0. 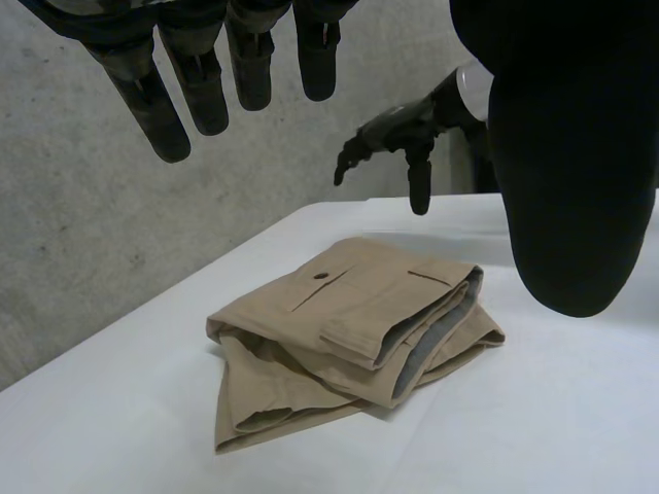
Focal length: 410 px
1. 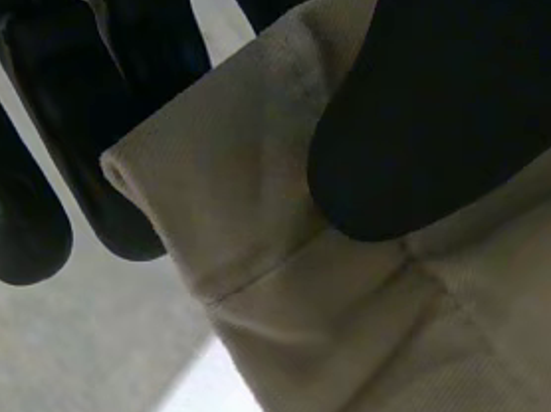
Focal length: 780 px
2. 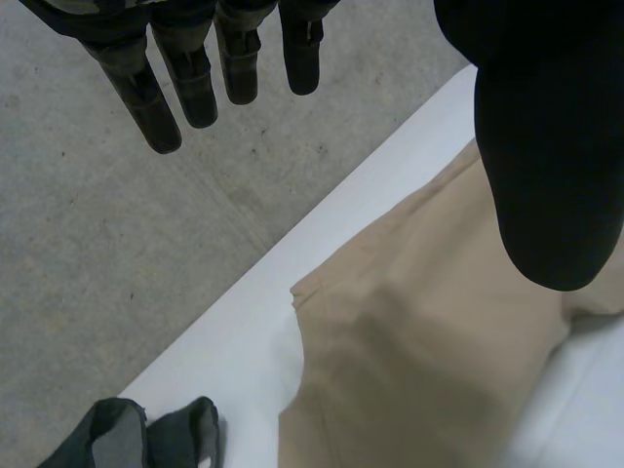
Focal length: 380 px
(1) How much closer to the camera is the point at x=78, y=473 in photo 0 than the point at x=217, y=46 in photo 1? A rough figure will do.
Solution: 234 millimetres
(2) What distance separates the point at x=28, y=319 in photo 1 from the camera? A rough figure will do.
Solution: around 520 millimetres
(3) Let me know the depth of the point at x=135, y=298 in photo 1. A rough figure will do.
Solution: around 553 millimetres
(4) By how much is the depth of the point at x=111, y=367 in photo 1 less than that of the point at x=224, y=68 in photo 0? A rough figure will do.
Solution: 249 millimetres
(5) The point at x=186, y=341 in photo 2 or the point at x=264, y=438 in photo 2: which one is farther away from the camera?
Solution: the point at x=186, y=341 in photo 2
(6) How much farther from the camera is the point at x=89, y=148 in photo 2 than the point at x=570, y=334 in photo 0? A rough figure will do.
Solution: 200 millimetres
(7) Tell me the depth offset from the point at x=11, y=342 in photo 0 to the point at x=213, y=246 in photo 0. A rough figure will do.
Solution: around 246 millimetres
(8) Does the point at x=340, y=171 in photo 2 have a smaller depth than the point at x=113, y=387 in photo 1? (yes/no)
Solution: no
